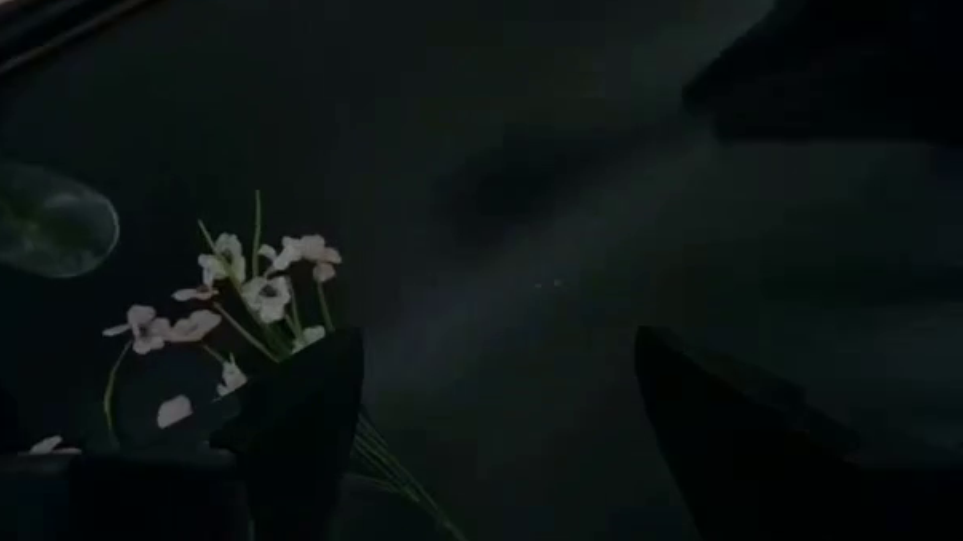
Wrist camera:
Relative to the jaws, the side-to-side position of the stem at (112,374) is 9 inches left.
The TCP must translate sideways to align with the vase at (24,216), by 9 inches left.
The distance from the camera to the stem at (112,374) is 12 inches.
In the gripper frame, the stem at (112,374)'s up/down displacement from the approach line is 5 inches down.
